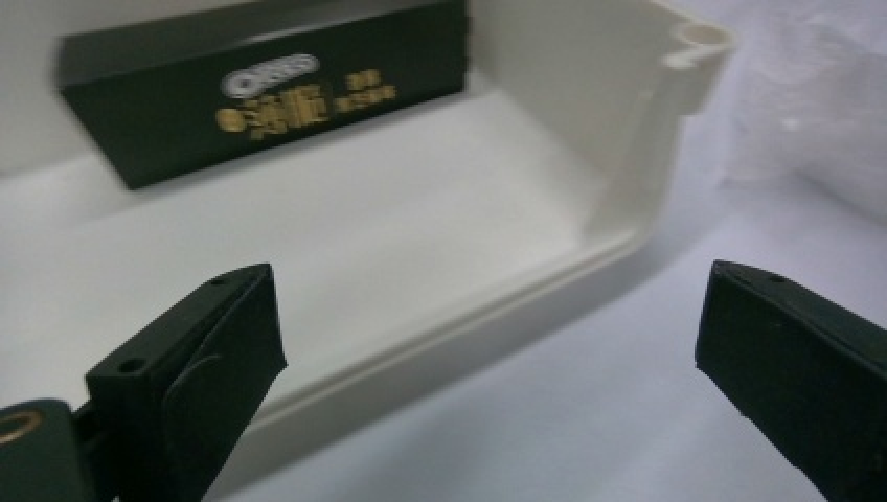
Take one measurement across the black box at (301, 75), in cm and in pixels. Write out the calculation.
Real size: about 18.2 cm
Opposite edges: (78, 116), (465, 45)
Size in pixels = sqrt((465 - 78)^2 + (116 - 45)^2) = 393 px
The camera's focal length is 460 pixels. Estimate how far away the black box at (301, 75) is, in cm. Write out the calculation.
Depth = focal length * real size / size in pixels = 460 * 18.2 / 393 = 21.3 cm
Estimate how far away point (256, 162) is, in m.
0.228
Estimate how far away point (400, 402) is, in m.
0.153
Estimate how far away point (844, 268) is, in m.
0.186
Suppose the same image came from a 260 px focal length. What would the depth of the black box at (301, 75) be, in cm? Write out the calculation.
Depth = focal length * real size / size in pixels = 260 * 18.2 / 393 = 12.0 cm
